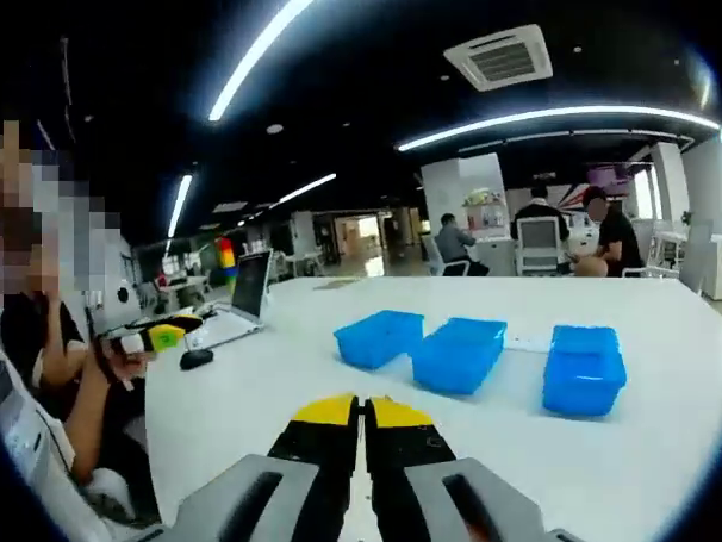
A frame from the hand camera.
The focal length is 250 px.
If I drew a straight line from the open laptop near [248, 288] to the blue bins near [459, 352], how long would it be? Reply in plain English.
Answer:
Taking depth into account, the open laptop near [248, 288] and the blue bins near [459, 352] are 74 centimetres apart.
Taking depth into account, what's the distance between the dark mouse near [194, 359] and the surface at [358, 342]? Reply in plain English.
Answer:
The dark mouse near [194, 359] and the surface at [358, 342] are 42 centimetres apart.
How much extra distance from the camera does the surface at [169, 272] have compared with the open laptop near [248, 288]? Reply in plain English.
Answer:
Taking the open laptop near [248, 288] as the reference, the surface at [169, 272] is farther away by 381 centimetres.
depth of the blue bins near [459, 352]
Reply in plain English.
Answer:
The distance between the lens and the blue bins near [459, 352] is 43 centimetres.
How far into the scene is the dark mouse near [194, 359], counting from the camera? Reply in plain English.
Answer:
The camera's distance to the dark mouse near [194, 359] comes out to 50 centimetres.
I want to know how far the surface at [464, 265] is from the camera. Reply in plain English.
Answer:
The depth of the surface at [464, 265] is 265 centimetres.
